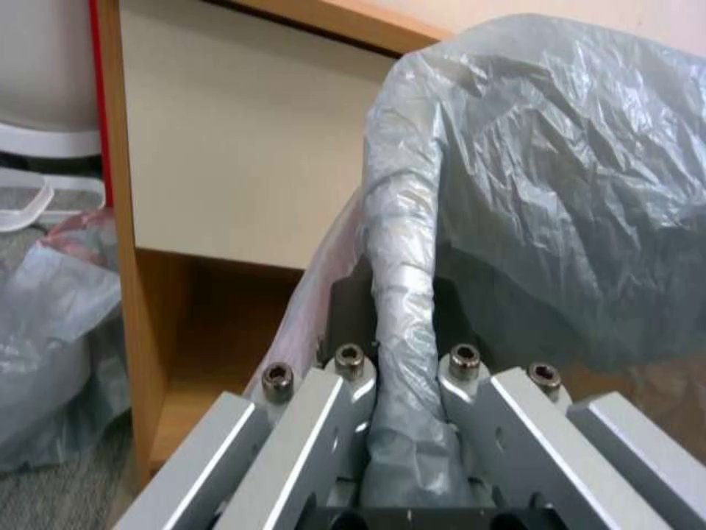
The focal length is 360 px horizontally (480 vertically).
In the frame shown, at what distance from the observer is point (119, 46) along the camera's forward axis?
0.763 ft

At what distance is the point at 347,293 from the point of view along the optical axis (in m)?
0.120

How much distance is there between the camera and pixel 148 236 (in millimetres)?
291

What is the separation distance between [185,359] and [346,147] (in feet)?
1.154

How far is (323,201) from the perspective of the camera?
305 mm

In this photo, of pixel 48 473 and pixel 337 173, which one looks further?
pixel 48 473

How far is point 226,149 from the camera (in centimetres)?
27.3

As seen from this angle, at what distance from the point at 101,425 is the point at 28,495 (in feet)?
0.263

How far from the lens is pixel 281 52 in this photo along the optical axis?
250 mm

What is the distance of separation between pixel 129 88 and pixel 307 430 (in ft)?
0.820

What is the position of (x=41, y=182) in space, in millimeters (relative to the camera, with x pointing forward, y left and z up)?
(776, 681, 131)

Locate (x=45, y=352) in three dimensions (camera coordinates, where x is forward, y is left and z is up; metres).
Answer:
(0.363, 0.316, -0.069)

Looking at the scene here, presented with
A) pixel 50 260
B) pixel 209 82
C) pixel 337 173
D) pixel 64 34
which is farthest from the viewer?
pixel 64 34

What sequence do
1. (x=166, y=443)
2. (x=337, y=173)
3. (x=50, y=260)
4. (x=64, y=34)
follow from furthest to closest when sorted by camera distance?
(x=64, y=34) > (x=50, y=260) > (x=166, y=443) > (x=337, y=173)

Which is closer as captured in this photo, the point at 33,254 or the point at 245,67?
the point at 245,67

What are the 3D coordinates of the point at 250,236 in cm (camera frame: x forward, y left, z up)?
(30.7, 8.8, 1.7)

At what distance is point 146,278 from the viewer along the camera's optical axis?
1.101 feet

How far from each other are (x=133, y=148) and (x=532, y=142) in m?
0.262

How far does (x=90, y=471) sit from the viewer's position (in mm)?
433

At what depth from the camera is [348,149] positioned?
0.951 ft

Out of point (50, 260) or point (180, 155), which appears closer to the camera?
point (180, 155)

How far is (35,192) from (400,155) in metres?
0.941

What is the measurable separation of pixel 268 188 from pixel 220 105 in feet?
0.192
